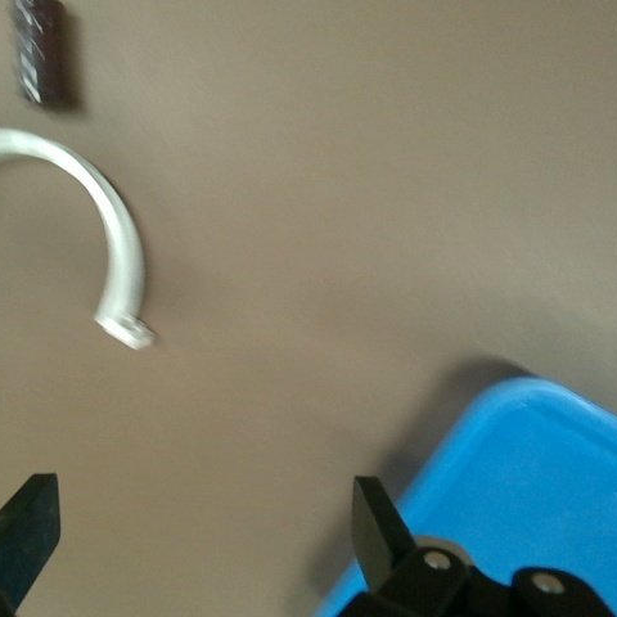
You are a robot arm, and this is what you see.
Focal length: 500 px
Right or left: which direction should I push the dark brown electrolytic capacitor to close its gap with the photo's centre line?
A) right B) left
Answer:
A)
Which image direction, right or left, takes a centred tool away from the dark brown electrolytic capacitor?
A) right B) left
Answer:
A)
